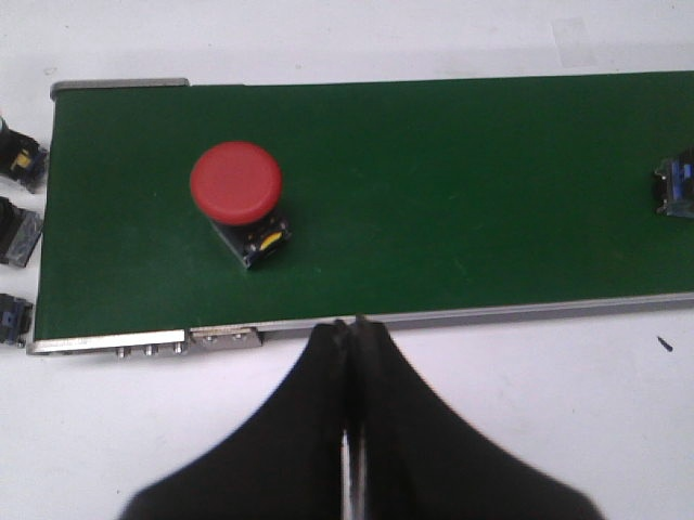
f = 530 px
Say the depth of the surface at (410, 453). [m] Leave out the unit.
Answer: 0.064
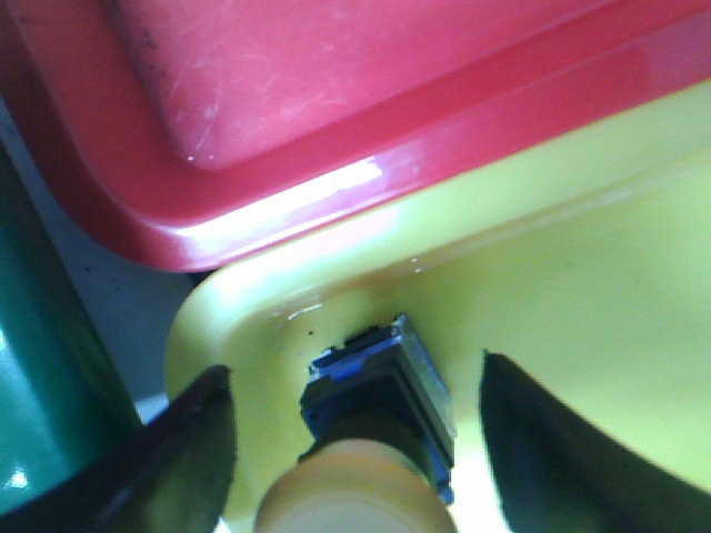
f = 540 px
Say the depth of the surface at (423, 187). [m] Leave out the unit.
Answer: 0.122
